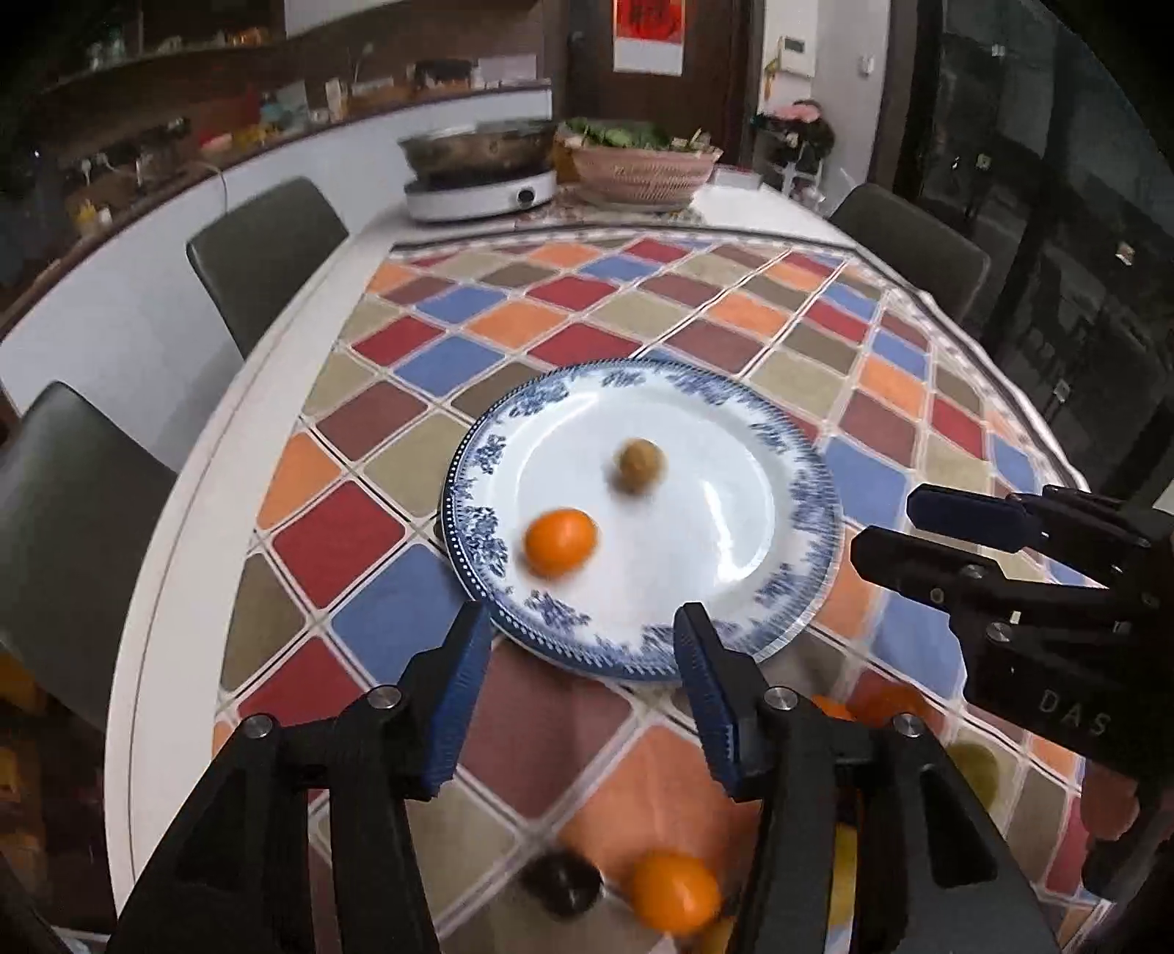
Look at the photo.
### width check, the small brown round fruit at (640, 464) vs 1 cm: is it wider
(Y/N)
Y

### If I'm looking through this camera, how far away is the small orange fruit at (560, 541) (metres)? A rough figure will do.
About 0.20 m from the camera.

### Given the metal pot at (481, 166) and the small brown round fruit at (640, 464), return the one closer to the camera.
That would be the small brown round fruit.

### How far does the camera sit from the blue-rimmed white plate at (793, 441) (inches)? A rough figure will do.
Looks like 10 in.

